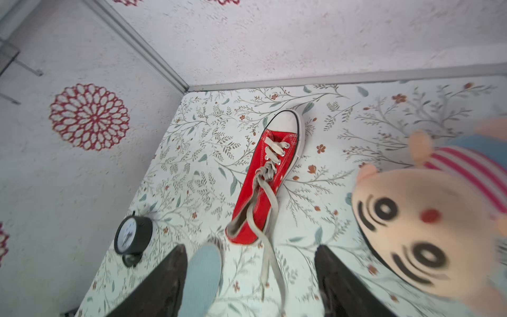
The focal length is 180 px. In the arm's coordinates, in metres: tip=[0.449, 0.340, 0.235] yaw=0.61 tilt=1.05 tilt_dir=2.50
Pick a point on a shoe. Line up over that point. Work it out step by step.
Shoe: at (278, 150)
Where the gripper would land: (323, 260)
Gap right in the image ≈ -0.037 m
Gap up in the image ≈ 0.158 m
Image right, in the arm's axes = (cos(yaw), sin(yaw)) = (cos(0.61), sin(0.61)) = (0.820, 0.573)
Image up, in the arm's axes = (-sin(yaw), cos(yaw)) = (-0.573, 0.820)
Move = gap right × image right + gap up × image up = -0.037 × (0.820, 0.573) + 0.158 × (-0.573, 0.820) = (-0.121, 0.108) m
Target = tip + move = (0.449, 0.340) + (-0.121, 0.108) = (0.328, 0.448) m
Length of the move = √((-0.121)² + 0.108²) = 0.162 m
Lined up before moving (within 0.02 m)? 0.162 ≥ 0.02, so no
